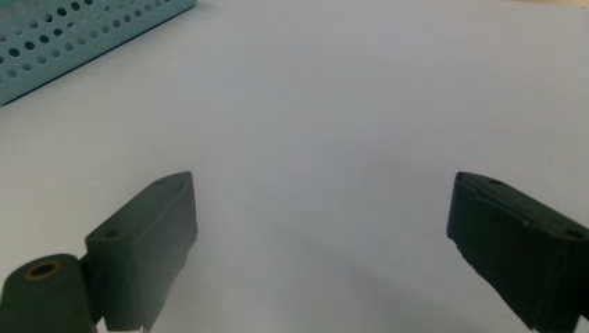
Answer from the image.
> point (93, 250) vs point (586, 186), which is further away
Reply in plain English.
Between point (586, 186) and point (93, 250), the one that lies farther from the camera is point (586, 186).
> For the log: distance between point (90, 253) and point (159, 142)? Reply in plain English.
Straight-line distance, point (90, 253) to point (159, 142): 18.7 cm.
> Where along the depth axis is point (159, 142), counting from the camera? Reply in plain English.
The camera sees point (159, 142) at a depth of 23.3 cm.
